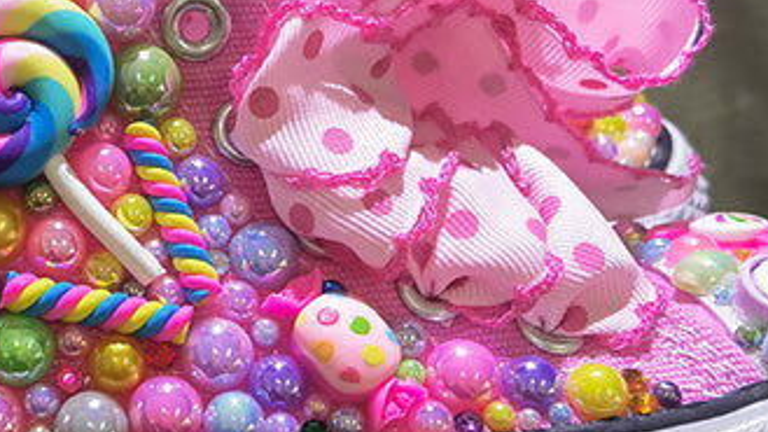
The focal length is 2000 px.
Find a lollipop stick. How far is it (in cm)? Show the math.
Pixel: (101, 220)
Endpoints: (47, 162), (155, 279)
Span in the image = sqrt((155 - 47)**2 + (279 - 162)**2) = 159 px
True span ~ 2.3 cm
Depth = focal length * true span / span in the image = 2000 * 2.3 / 159 = 28.9 cm
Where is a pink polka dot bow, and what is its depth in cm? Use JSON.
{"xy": [435, 5], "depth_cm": 32.6}
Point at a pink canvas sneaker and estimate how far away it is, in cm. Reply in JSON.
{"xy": [313, 223], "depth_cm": 30.1}
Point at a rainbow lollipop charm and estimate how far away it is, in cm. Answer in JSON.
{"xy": [12, 99], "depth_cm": 28.2}
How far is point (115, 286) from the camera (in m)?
0.292
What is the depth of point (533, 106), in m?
0.335
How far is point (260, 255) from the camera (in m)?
0.299
